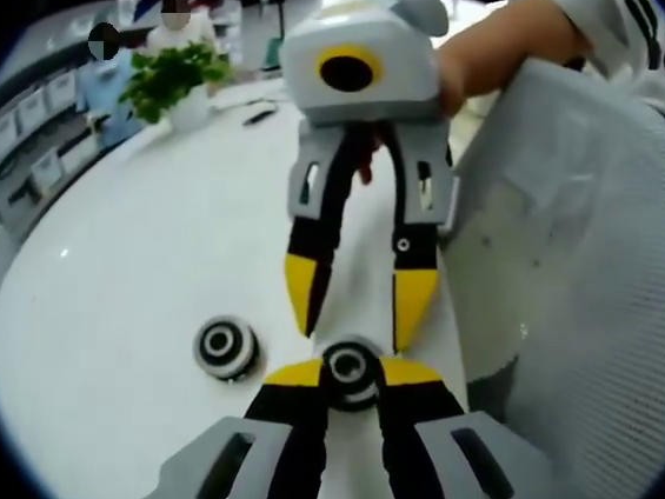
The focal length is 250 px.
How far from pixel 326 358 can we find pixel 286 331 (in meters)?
0.04

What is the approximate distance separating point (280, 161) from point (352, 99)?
0.852 ft

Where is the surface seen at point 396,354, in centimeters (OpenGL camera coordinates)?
(3.9, -6.6, -14.2)

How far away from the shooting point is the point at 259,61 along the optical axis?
3.24 metres

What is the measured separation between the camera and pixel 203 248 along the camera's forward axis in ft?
0.73

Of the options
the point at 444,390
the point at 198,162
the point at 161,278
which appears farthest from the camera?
the point at 198,162

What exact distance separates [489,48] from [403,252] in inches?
7.93

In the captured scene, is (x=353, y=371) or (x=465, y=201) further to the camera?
(x=465, y=201)

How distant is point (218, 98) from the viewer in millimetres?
1021

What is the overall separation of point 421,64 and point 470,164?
0.529 ft

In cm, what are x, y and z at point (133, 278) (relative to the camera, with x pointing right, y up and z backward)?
(-21.0, -3.2, -20.1)

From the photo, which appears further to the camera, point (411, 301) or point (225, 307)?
point (225, 307)

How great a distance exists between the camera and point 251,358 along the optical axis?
13.5 cm

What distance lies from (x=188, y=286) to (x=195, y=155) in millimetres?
346

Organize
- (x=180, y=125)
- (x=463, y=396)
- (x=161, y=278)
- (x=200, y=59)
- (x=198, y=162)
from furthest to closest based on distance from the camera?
1. (x=180, y=125)
2. (x=200, y=59)
3. (x=198, y=162)
4. (x=161, y=278)
5. (x=463, y=396)

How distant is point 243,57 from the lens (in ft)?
10.15

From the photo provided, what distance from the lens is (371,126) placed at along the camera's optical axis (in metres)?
0.14

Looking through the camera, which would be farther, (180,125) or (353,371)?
(180,125)

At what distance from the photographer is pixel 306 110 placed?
0.392ft

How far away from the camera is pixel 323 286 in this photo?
0.15 m

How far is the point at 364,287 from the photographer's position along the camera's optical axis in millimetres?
182

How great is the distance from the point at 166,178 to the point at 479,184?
0.47m

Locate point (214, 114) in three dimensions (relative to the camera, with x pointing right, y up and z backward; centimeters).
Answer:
(-41.7, 46.2, -71.0)
